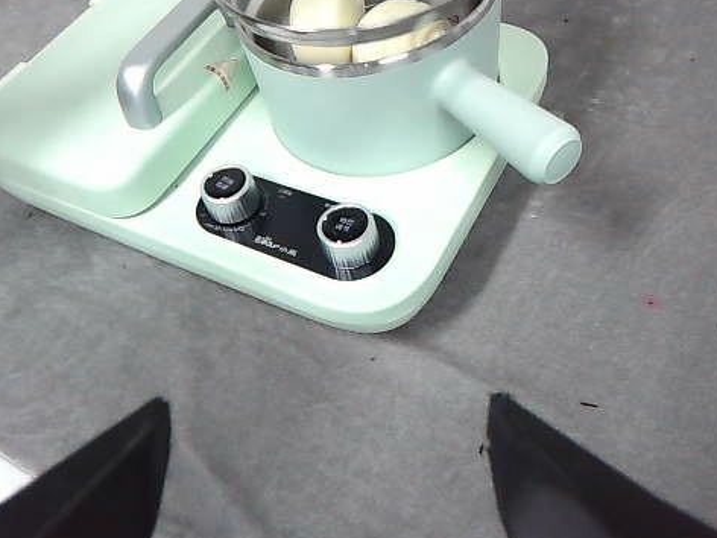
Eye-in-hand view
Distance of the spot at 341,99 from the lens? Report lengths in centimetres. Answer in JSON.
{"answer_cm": 37.6}
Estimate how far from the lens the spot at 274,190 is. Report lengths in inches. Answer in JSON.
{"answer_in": 16.8}
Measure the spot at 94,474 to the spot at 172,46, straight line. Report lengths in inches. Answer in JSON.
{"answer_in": 15.0}
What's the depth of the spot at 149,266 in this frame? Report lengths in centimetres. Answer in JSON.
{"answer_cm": 48.0}
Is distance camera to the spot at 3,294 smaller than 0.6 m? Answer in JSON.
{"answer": true}
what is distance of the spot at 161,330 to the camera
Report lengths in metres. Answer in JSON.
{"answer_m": 0.446}
